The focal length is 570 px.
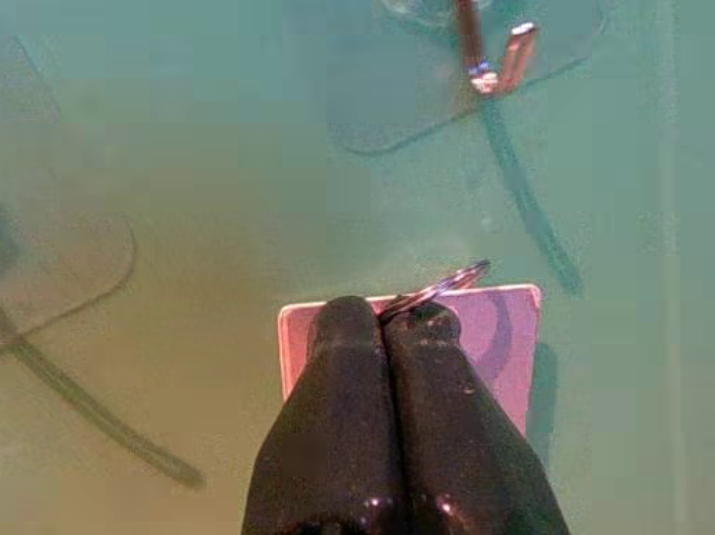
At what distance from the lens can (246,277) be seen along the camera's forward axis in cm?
12.1

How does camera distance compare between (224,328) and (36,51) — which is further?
(224,328)

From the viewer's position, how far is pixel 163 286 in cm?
10.9

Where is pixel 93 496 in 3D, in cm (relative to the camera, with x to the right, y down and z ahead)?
(-5.9, 5.1, 12.0)

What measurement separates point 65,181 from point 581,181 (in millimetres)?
102

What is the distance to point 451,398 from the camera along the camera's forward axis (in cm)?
7.0

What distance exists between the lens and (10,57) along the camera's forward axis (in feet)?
0.306

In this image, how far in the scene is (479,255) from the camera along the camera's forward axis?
117mm

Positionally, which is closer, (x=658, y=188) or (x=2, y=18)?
(x=2, y=18)

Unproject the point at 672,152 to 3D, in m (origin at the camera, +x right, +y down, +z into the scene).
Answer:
(0.066, -0.024, 0.120)

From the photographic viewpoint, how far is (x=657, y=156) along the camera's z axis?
0.392 feet

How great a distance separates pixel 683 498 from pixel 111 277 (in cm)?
14.6

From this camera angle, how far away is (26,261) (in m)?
0.103

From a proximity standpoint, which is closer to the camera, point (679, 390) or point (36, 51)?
point (36, 51)

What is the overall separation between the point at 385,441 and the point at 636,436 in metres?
0.096

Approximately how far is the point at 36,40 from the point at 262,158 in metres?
0.043

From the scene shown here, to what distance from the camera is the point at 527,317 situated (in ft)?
0.419
